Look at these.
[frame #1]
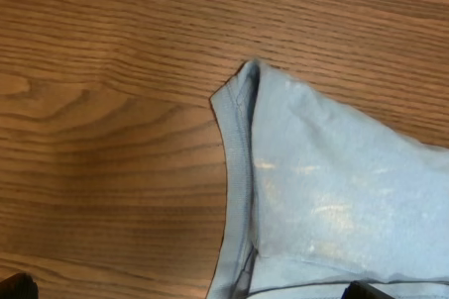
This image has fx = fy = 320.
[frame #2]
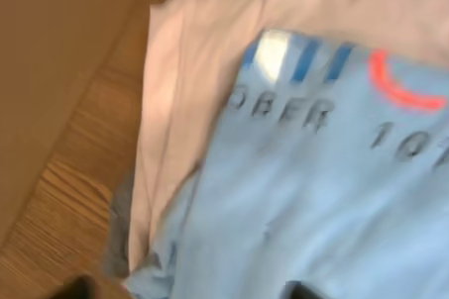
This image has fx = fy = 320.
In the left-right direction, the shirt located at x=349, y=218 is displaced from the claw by 9.4 cm to the right.
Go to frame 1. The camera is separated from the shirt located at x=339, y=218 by 21.8 cm.
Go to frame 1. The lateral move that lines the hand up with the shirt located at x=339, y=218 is 10.0 cm to the right.
